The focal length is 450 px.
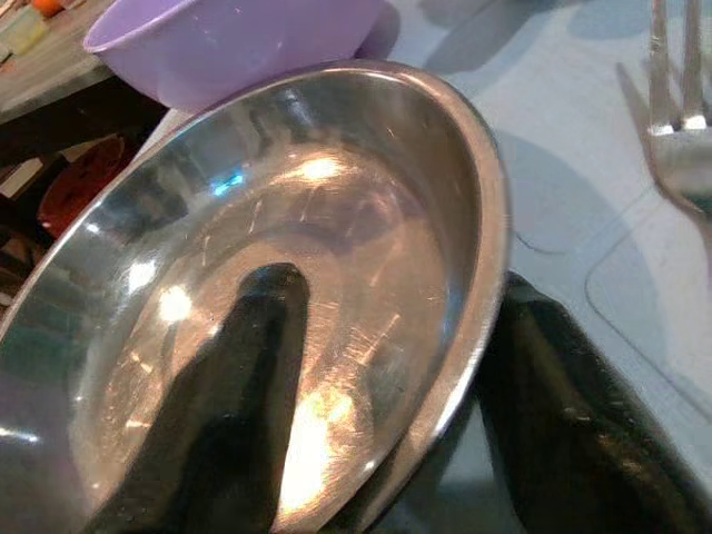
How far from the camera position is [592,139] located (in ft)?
0.40

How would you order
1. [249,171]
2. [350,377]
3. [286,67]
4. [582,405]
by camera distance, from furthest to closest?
[249,171] → [286,67] → [350,377] → [582,405]

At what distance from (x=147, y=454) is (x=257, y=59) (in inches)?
5.49

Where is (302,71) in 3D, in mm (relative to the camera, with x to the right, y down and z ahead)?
(-19, -67, 159)

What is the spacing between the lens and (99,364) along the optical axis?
174 millimetres

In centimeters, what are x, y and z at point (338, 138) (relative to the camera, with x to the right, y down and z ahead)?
(-0.7, -4.4, 16.4)

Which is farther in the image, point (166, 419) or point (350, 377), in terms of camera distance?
point (350, 377)

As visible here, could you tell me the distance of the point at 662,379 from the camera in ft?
0.27

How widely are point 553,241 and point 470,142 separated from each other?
0.03 meters

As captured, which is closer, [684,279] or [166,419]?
[166,419]

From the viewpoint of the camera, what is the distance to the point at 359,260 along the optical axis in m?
0.14

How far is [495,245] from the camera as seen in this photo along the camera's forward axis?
0.277 feet

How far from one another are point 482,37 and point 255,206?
111 mm

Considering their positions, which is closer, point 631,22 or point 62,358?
point 631,22

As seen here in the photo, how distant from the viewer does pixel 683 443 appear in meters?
0.07

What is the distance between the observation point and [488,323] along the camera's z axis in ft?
0.24

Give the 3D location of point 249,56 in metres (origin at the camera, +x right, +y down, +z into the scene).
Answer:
(-0.037, -0.072, 0.158)

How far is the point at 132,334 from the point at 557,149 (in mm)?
166

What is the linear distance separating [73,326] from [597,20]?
21.7 cm

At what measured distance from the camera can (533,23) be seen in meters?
0.16

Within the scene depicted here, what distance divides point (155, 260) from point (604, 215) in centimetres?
16.8

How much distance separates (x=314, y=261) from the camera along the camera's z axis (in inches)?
6.03

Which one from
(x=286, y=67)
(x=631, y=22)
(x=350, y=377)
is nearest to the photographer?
(x=350, y=377)
